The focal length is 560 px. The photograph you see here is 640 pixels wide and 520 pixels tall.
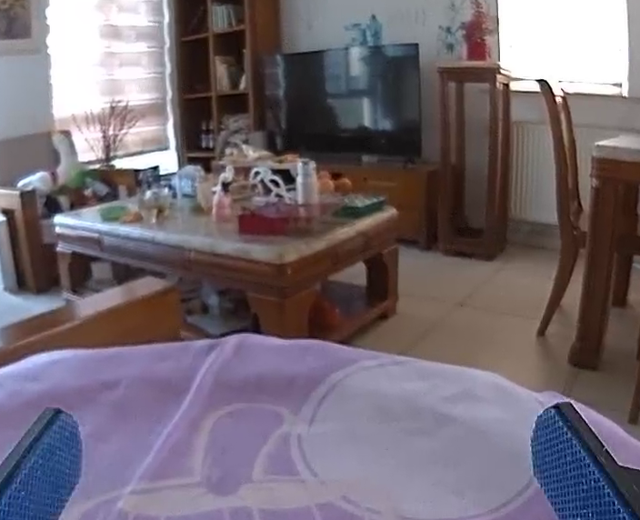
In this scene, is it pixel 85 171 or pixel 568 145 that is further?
pixel 85 171

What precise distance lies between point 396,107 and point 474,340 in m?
1.86

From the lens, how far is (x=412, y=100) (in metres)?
3.39

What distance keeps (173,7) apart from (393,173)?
2352mm

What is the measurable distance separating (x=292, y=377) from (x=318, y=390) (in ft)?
0.08

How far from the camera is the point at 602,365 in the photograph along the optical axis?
6.037 feet

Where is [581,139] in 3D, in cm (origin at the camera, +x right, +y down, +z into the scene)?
(159.3, -73.1, 311.6)

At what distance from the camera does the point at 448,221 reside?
328.2 centimetres

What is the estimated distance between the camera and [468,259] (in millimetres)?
3110

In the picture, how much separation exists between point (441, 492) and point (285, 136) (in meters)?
3.88

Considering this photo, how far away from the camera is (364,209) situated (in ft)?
7.13

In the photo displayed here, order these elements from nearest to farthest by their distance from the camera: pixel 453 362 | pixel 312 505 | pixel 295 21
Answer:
1. pixel 312 505
2. pixel 453 362
3. pixel 295 21

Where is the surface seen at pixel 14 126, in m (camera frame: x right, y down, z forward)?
(-1.986, -0.875, 3.215)

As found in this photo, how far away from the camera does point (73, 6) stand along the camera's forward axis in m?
3.44

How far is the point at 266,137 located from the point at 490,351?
2.58m

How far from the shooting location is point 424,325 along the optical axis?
2.27 meters

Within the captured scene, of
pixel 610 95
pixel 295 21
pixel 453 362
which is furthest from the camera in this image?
pixel 295 21

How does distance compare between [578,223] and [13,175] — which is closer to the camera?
[578,223]

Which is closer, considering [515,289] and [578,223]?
[578,223]

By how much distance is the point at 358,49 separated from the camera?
11.583ft

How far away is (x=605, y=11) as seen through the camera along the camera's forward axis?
2.87 meters

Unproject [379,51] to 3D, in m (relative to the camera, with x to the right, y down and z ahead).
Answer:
(0.390, -1.344, 3.452)

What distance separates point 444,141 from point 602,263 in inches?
64.37
